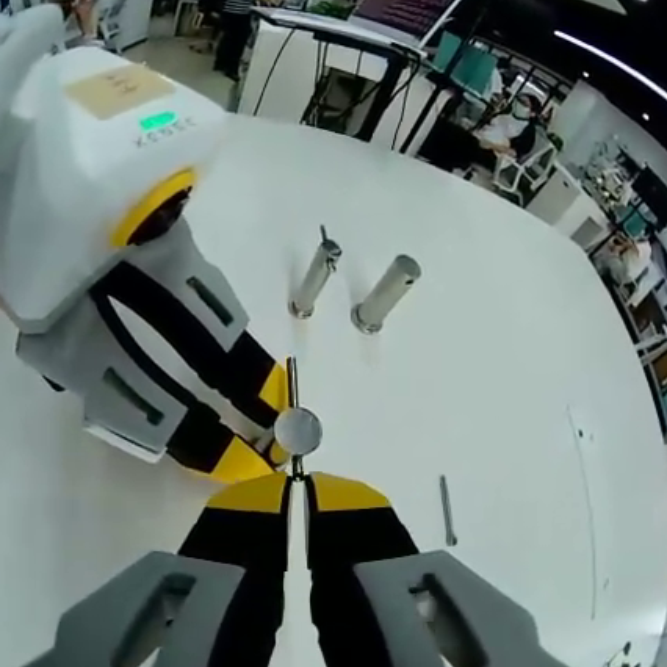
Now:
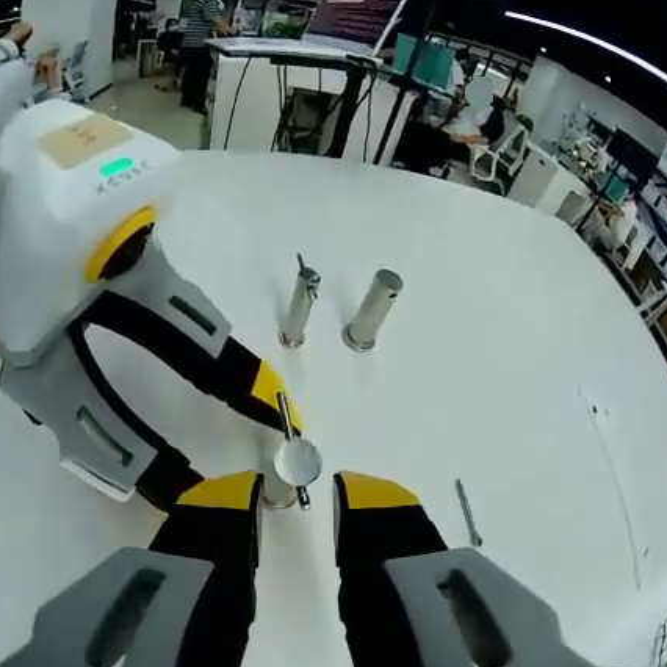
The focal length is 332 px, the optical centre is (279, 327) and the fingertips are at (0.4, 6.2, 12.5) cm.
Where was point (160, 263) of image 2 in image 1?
[184, 238]
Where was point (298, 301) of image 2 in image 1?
[314, 272]
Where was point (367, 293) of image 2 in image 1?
[383, 276]
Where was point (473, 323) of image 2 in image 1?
[479, 324]
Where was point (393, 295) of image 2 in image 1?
[410, 281]
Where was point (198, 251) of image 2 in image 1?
[220, 212]
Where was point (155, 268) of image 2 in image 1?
[178, 243]
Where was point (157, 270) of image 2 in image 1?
[180, 245]
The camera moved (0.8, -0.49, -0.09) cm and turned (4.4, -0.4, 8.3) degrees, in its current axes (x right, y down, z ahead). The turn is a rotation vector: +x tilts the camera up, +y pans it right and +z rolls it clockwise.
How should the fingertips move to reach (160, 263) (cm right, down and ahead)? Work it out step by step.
Same point in image 1: (184, 238)
Lens distortion: small
With the camera's turn undone = (184, 238) rotated by (-4.4, 0.4, -8.3) degrees = (178, 279)
Parallax in x = 178 - 160 = 18 px
Pixels from centre = 178 - 279 = -101 px
Depth = (focal length * move right - pixels from centre * move ahead) / parallax = (332 * 0.8 - (-101) * (-0.09)) / 18 = (265.6 - 9.09) / 18 = 256.51 / 18 = 14.3 cm
Right of the camera ~ -5.5 cm
Down from the camera ~ -2.9 cm
From the fingertips = (right, down, depth) - fingertips = (-5.5, -2.9, 14.3) - (0.4, 6.2, 12.5) = (-5.9, -9.1, 1.8) cm
Between the fingers? no
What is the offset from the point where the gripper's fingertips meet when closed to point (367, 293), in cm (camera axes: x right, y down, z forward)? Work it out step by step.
Same point in image 1: (383, 276)
Lens distortion: too large to triangulate
Depth by eye ~ 21.7 cm
Right of the camera ~ 5.9 cm
Down from the camera ~ -2.3 cm
From the fingertips = (right, down, depth) - fingertips = (5.9, -2.3, 21.7) - (0.4, 6.2, 12.5) = (5.5, -8.5, 9.2) cm
Between the fingers? no
